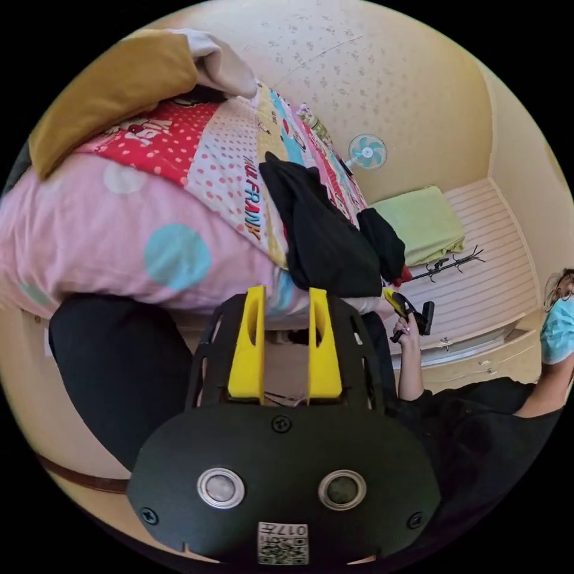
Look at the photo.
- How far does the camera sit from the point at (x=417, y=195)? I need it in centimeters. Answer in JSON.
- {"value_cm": 190.8}
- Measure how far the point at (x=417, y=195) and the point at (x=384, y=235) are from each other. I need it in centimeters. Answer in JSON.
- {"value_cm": 211.2}
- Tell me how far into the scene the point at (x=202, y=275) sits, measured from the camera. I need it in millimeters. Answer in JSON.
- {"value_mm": 180}
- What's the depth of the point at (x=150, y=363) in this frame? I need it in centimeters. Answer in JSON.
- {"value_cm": 13.1}
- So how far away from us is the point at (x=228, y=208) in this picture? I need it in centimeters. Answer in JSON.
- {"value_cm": 19.1}
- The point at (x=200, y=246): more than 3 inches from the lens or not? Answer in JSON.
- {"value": true}
